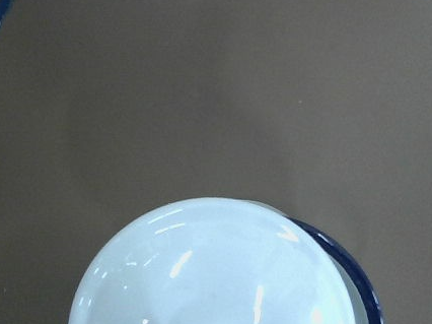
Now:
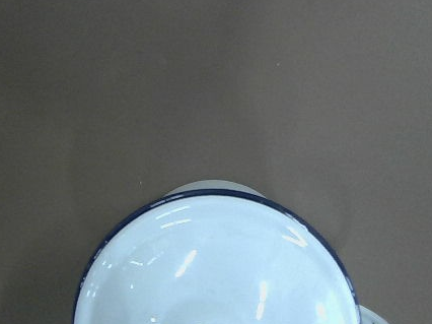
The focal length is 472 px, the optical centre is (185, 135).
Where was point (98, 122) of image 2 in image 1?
[132, 147]
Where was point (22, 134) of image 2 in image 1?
[61, 155]
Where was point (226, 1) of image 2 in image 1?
[255, 43]
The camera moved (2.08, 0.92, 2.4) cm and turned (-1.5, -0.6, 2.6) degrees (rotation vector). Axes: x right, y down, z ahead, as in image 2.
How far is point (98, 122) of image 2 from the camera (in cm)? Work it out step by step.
Match in image 1: (132, 147)
Lens distortion: small
Corrected for the turn = (132, 147) rotated by (1.5, 0.6, -2.6) degrees = (137, 137)
Shift in x = 137 - 98 = 39 px
Pixels from centre = 137 - 185 = -48 px
Depth = (focal length * move right - pixels from centre * move ahead) / shift = (472 * 2.08 - (-48) * 2.4) / 39 = (981.76 - (-115.2)) / 39 = 1096.96 / 39 = 28.1 cm
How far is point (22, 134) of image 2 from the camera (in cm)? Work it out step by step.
Match in image 1: (61, 155)
Lens distortion: small
Corrected for the turn = (61, 155) rotated by (1.5, 0.6, -2.6) degrees = (67, 148)
Shift in x = 67 - 22 = 45 px
Pixels from centre = 67 - 185 = -118 px
Depth = (focal length * move right - pixels from centre * move ahead) / shift = (472 * 2.08 - (-118) * 2.4) / 45 = (981.76 - (-283.2)) / 45 = 1264.96 / 45 = 28.1 cm
